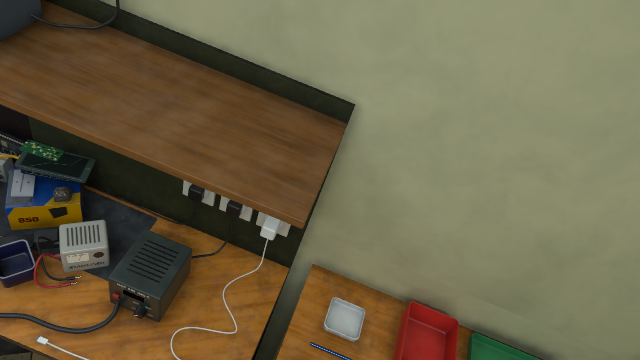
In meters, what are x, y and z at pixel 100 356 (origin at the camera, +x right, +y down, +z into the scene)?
(-0.466, 0.375, 1.015)

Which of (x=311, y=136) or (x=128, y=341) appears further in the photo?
(x=128, y=341)

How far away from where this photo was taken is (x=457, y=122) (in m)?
0.87

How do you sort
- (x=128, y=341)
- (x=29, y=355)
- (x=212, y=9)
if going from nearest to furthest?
1. (x=212, y=9)
2. (x=128, y=341)
3. (x=29, y=355)

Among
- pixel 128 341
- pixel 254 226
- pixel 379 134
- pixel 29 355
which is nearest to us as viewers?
pixel 379 134

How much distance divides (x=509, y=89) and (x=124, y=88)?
65.8 cm

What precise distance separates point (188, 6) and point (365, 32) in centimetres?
33.2

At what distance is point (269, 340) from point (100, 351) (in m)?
0.68

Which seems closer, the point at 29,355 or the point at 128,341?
the point at 128,341

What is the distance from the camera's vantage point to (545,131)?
834 mm

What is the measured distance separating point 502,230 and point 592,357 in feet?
1.58

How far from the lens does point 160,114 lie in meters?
0.81

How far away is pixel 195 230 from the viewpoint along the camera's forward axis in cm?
129.3

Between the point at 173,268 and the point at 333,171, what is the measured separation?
1.384ft

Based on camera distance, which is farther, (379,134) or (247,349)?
(247,349)

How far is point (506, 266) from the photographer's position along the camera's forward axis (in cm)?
107.2

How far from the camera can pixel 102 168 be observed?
4.074ft

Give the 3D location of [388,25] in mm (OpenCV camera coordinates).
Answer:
(113, -256, 791)

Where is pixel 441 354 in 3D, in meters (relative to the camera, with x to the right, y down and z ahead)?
(0.299, 0.430, 1.177)

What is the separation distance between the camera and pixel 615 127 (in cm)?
79.4

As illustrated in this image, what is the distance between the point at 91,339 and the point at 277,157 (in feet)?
2.01

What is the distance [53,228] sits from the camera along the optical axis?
1186mm

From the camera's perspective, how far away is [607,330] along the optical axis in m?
1.11
